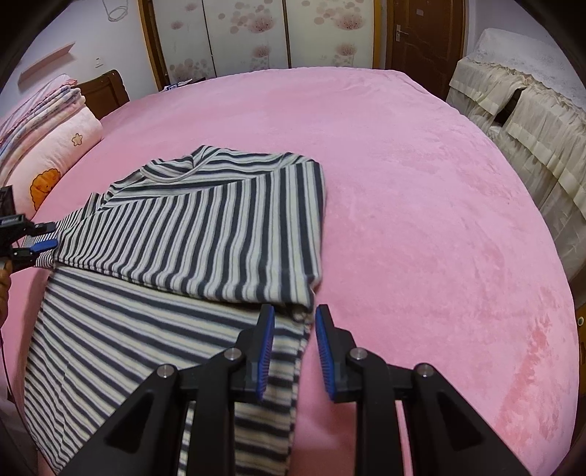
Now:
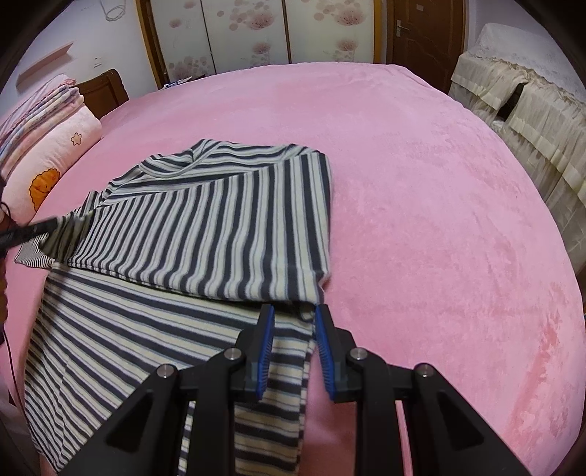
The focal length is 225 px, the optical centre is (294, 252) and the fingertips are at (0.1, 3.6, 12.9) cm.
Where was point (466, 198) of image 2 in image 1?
[456, 205]
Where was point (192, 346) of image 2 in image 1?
[192, 344]
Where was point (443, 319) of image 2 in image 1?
[428, 321]
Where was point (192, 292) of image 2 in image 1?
[192, 293]
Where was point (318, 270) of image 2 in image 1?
[309, 274]
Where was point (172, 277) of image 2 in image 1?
[173, 279]
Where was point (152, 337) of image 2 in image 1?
[153, 335]
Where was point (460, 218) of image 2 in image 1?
[448, 224]
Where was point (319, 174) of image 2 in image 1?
[313, 182]
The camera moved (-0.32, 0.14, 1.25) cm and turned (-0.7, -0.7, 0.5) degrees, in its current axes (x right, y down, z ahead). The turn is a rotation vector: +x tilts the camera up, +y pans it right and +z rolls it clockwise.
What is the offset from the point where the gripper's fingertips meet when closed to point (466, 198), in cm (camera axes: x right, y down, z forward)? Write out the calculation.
Same point in image 1: (456, 205)
Lens distortion: too large to triangulate
Estimated depth ≈ 20.3 cm
Right of the camera ≈ 20.4 cm
Down from the camera ≈ -6.3 cm
From the fingertips = (right, down, depth) − fingertips = (20.4, -6.3, 20.3) − (0.1, 3.6, 12.9) = (20.3, -9.9, 7.4) cm
Is that point where the fingertips would close? no
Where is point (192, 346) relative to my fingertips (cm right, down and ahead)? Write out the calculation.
Same point in image 1: (192, 344)
Lens distortion: too large to triangulate
Estimated depth ≈ 14.4 cm
Right of the camera ≈ -7.6 cm
Down from the camera ≈ 7.0 cm
From the fingertips = (right, down, depth) − fingertips = (-7.6, 7.0, 14.4) − (0.1, 3.6, 12.9) = (-7.7, 3.4, 1.5) cm
Is that point where the fingertips would close? no
